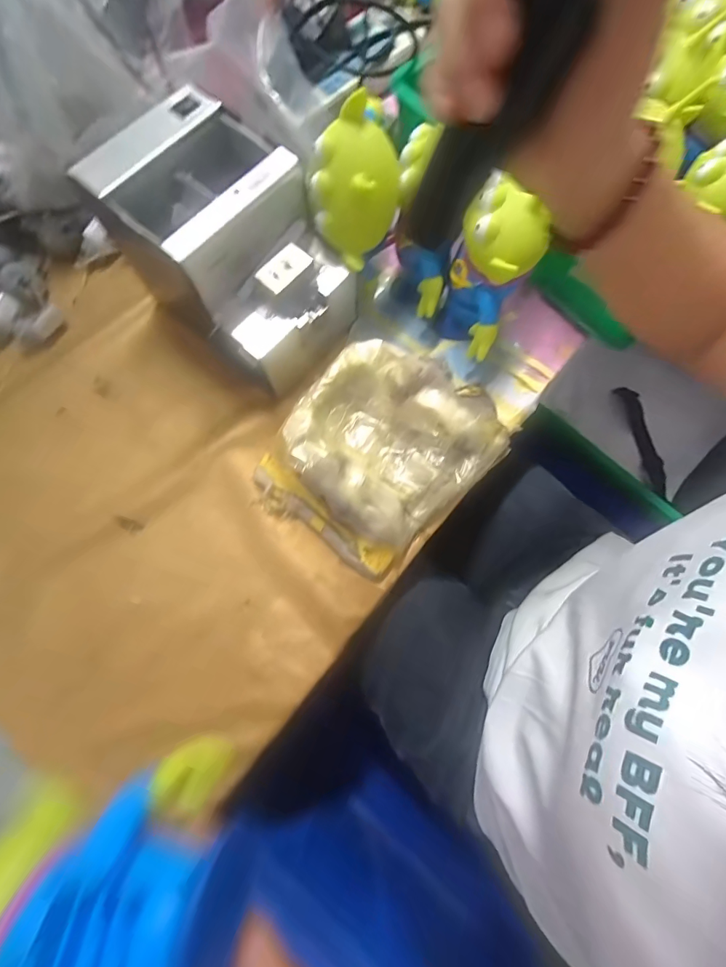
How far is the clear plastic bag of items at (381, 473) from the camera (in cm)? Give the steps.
Endpoints: (479, 386), (335, 553)
Actual size: about 19.8 cm
Size in the image = sqrt((479 - 335)^2 + (553 - 386)^2) = 221 px
Focal length: about 410 px
Distance = focal length * actual size / size in the image = 410 * 19.8 / 221 = 36.7 cm
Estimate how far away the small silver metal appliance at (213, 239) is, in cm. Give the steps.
Endpoints: (142, 114), (324, 357)
Actual size: about 26.8 cm
Size in the image = sqrt((324 - 142)^2 + (357 - 114)^2) = 304 px
Distance = focal length * actual size / size in the image = 410 * 26.8 / 304 = 36.1 cm
